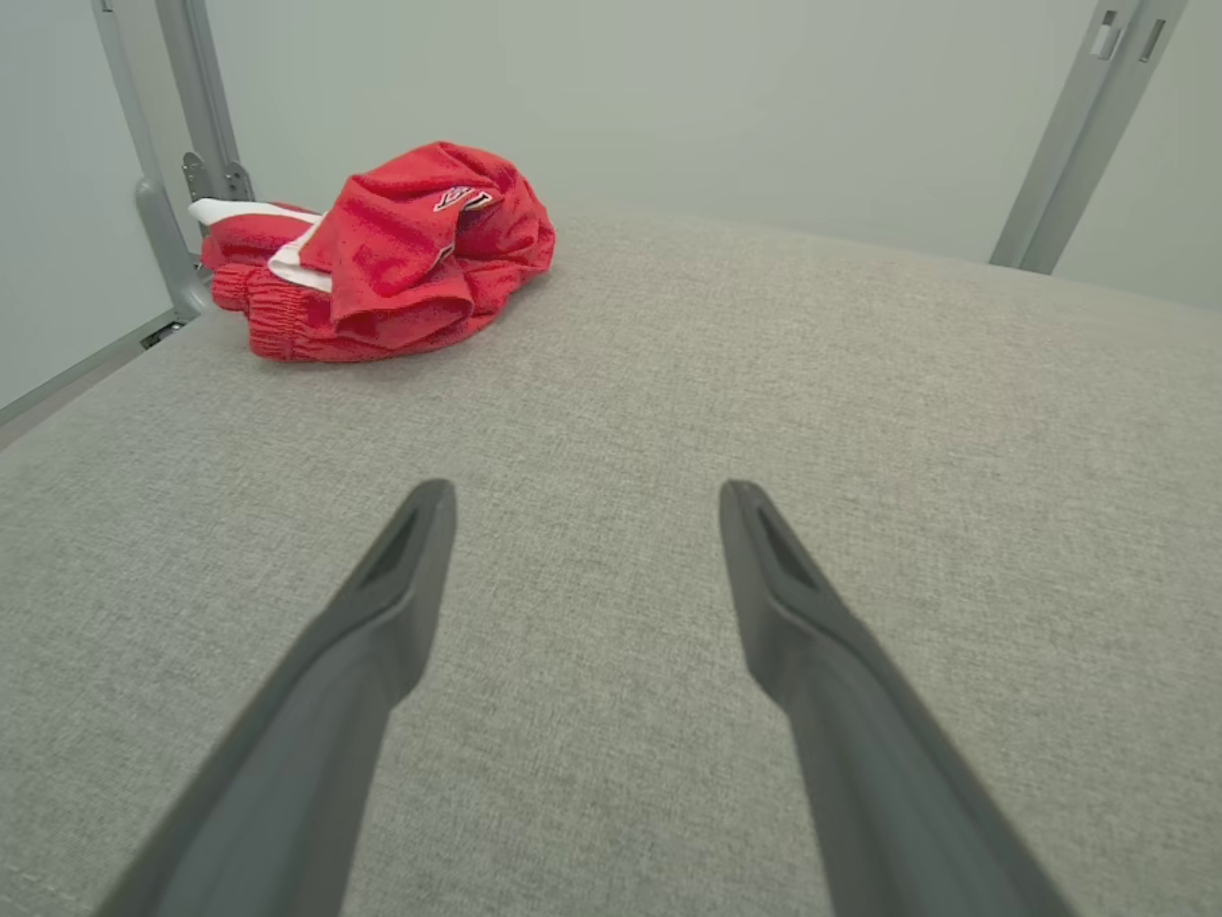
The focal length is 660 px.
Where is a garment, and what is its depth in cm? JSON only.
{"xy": [367, 281], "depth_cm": 26.3}
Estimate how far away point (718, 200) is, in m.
0.752
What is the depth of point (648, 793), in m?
0.167
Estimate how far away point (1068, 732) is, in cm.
17.4
